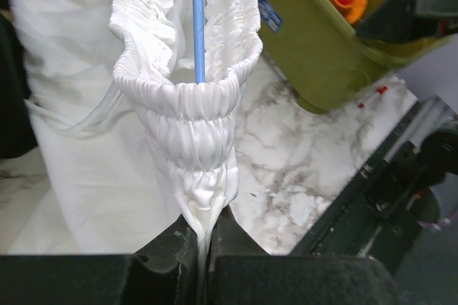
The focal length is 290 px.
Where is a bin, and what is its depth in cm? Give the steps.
Position in the image: (332, 62)
Opposite edges: (269, 56), (420, 56)
Span in the image = 420 - 269 = 151 px
True span ~ 22.6 cm
Depth = focal length * true span / span in the image = 290 * 22.6 / 151 = 43.4 cm
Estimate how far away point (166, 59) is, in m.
0.124
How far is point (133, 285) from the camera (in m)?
0.034
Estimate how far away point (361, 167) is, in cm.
52.7
